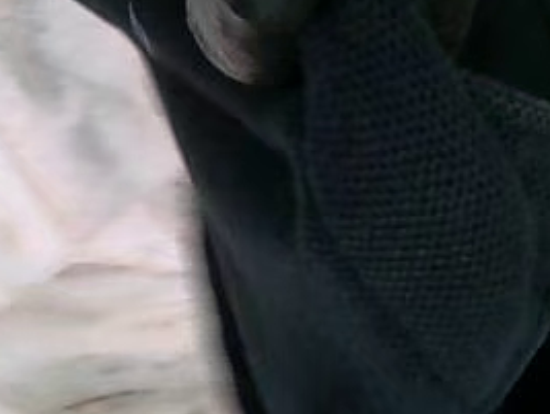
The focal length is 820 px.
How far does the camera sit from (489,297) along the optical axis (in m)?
0.070

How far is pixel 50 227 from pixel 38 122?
4.86 inches

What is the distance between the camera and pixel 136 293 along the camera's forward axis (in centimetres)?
92.2

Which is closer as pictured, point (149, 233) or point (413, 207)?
point (413, 207)

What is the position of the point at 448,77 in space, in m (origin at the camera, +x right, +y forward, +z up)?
(0.014, 0.064, 0.010)

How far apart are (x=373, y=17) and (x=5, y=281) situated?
0.859 meters

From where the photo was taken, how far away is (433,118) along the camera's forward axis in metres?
0.065

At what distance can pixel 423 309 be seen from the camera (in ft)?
0.233

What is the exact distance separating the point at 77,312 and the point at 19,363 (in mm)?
94

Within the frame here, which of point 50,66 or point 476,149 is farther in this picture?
point 50,66

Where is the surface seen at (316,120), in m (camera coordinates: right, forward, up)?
(0.003, 0.070, 0.007)

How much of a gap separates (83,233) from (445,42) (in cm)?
81.8

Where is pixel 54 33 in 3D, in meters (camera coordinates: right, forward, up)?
(-0.198, 0.719, 0.154)

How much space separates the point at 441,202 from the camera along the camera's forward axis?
0.217 ft

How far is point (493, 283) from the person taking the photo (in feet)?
0.226

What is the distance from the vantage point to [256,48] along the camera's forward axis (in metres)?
0.075

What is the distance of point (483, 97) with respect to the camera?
6.5cm

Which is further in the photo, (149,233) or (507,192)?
(149,233)

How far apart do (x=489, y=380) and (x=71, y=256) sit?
828 millimetres

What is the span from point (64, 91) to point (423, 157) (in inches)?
28.71

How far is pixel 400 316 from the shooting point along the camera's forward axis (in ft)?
0.237
